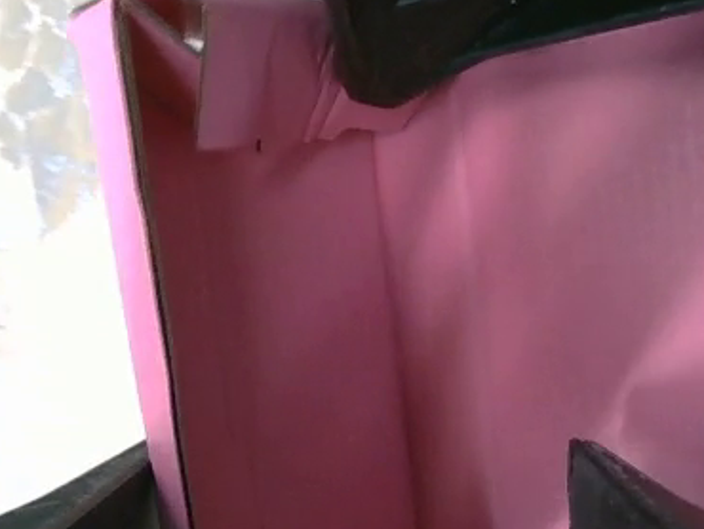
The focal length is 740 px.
<question>Between the spot at pixel 71,191 and the spot at pixel 246,271, which is at greater depth?</question>
<answer>the spot at pixel 71,191</answer>
<question>Distance of the spot at pixel 212,518 from the lens in cm?</question>
<answer>about 13.2 centimeters</answer>
<question>Work out how far the spot at pixel 139,35 is from the camera's viewpoint. (Unit: cm)</question>
<answer>about 11.4 centimeters</answer>
<question>Work out whether the spot at pixel 73,176 or the spot at pixel 29,415 is the more distant one.</question>
<answer>the spot at pixel 29,415</answer>
<question>does the spot at pixel 585,27 sit further than 21 centimeters away from the lens
Reply YES or NO.</question>
<answer>NO</answer>
<question>Find the distance between the spot at pixel 212,518 and the spot at pixel 73,176. (Unit: cm)</question>
<answer>about 15.5 centimeters</answer>
